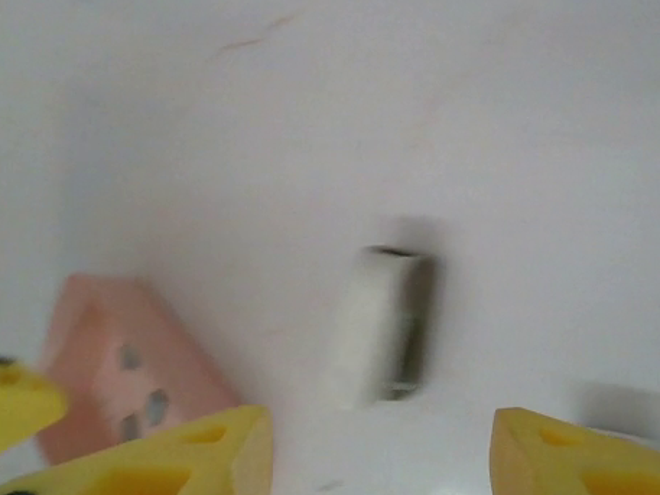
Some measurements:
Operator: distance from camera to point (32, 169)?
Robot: 0.517 m.
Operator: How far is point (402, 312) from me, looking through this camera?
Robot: 0.229 m.
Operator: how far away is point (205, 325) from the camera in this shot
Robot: 0.348 m.
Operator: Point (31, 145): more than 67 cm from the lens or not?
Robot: No.
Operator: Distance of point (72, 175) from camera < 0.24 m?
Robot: No.
